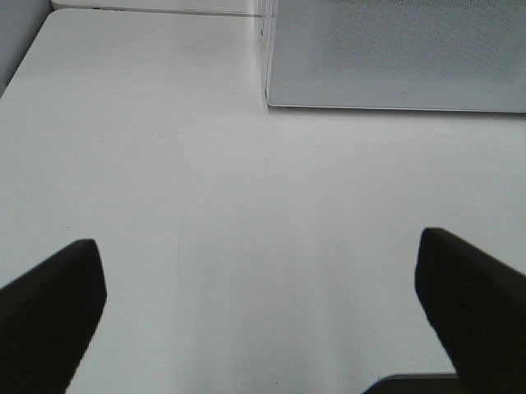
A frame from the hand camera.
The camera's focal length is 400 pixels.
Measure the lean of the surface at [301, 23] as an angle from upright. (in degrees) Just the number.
1
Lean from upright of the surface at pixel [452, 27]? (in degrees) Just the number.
1
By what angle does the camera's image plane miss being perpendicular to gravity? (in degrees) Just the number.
37
